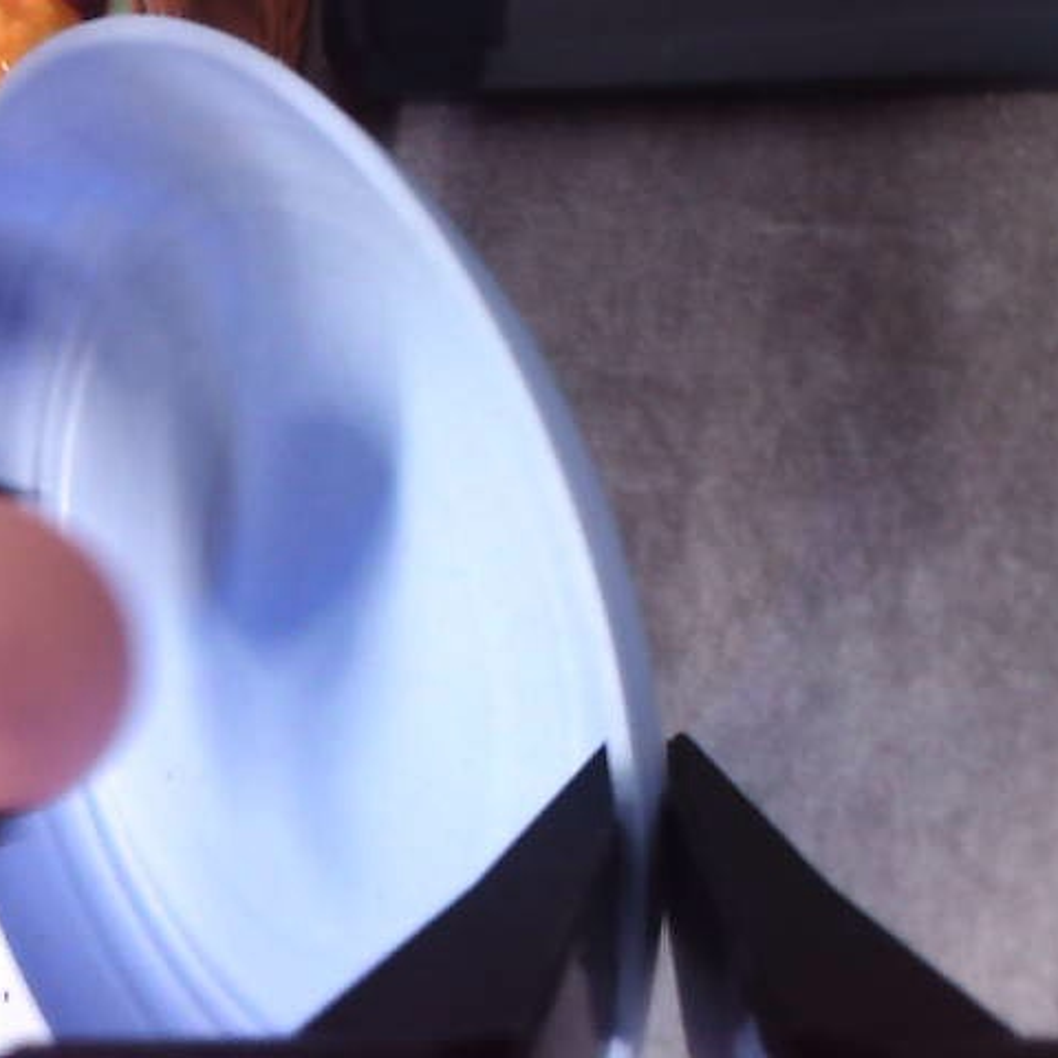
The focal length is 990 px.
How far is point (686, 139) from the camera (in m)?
0.219
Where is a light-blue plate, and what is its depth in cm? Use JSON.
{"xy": [212, 331], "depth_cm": 17.2}
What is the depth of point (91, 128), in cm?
15.1
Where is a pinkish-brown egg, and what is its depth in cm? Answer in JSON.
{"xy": [20, 618], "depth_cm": 15.9}
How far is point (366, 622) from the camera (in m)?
0.164
